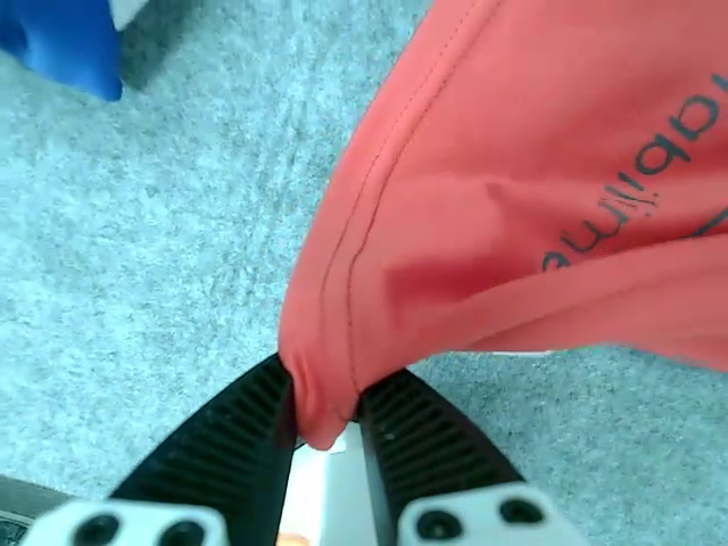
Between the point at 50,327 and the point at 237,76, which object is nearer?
the point at 237,76

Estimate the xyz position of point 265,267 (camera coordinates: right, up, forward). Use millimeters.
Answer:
(-32, 0, 193)

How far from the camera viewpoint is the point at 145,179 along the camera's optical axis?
0.180m

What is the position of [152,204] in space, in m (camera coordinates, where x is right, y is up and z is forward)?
(-0.070, 0.022, 0.183)

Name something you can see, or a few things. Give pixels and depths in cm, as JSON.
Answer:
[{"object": "blue shirt", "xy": [57, 39], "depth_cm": 12.6}]

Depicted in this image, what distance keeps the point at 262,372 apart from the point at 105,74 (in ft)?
0.313

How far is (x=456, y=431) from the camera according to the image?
0.097 metres

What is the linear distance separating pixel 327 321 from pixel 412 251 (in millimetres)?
34

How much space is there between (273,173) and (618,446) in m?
0.188

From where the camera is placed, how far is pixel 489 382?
0.212m

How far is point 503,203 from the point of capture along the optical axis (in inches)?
5.83

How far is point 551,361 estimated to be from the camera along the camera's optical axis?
8.21 inches

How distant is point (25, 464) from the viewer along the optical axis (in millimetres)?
234

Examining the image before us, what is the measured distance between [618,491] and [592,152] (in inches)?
6.74

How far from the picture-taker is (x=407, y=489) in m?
0.084

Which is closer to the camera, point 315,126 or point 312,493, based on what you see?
point 315,126

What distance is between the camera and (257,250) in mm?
190

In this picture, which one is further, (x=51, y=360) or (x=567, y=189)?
(x=51, y=360)
